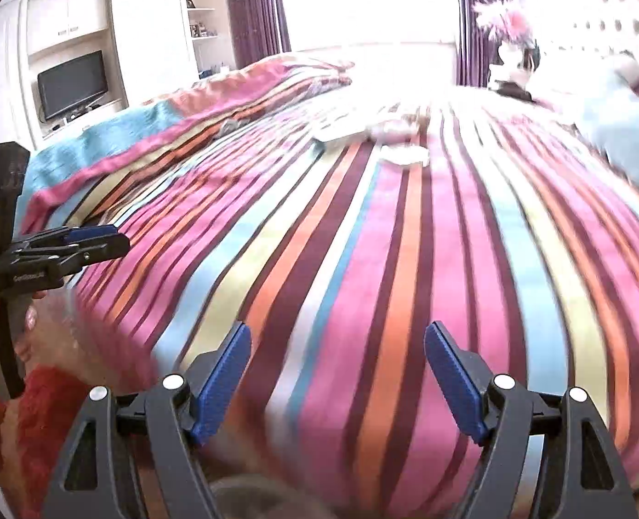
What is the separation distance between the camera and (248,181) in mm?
395

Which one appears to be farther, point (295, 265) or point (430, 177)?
point (430, 177)

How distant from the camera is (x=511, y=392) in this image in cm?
5.9

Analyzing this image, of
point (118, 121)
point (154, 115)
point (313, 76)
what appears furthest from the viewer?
point (313, 76)

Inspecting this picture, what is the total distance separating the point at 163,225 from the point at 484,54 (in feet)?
9.011

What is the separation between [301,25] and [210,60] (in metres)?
1.144

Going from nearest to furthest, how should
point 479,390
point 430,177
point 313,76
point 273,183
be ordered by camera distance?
point 479,390 < point 430,177 < point 273,183 < point 313,76

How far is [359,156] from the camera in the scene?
1.316 ft

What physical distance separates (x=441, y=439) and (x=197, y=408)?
5.04 inches

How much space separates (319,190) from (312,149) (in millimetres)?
162

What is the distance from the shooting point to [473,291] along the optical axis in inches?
7.02

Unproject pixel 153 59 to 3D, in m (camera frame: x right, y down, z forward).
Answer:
(-1.399, -1.609, 1.563)

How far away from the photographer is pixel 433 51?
199.2 centimetres

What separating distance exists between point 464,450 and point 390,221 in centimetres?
20.4

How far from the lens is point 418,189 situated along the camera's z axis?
299 mm

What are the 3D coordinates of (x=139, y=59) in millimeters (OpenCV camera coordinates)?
(-1465, -1539, 1449)

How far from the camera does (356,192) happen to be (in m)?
0.315

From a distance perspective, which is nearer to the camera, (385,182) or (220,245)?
(220,245)

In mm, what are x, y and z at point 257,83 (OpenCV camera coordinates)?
(-215, -572, 780)

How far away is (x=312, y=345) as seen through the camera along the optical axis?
6.93 inches

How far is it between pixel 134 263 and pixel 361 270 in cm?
26.0

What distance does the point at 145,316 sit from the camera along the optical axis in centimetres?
22.6
